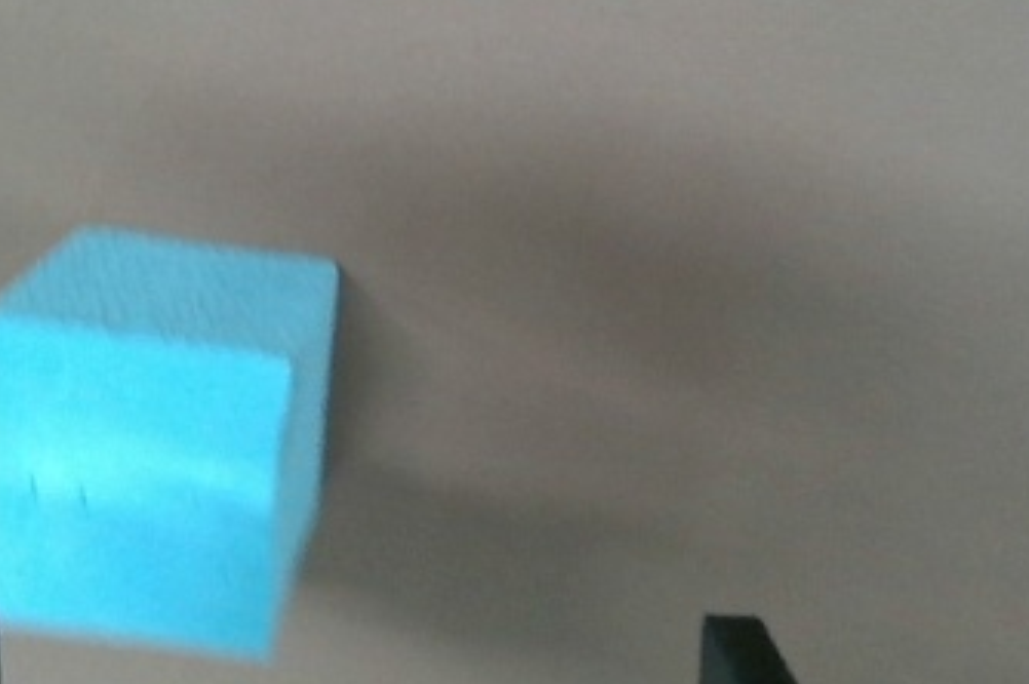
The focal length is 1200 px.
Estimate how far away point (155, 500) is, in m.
0.227
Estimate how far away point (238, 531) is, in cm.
22.8
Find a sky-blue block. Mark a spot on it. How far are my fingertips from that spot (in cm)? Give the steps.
Where the fingertips would meet: pixel (360, 642), depth ≈ 16.4 cm
Sky-blue block: pixel (155, 371), depth ≈ 22.1 cm
Ahead = object depth − fingertip depth = 22.1 − 16.4 = 5.7 cm
Right of the fingertips ≈ -4.2 cm
Down from the fingertips ≈ -2.9 cm
Total distance = √(ahead² + right² + down²) = √(5.7² + (-4.2)² + (-2.9)²) = 7.7 cm
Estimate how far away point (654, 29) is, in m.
0.261
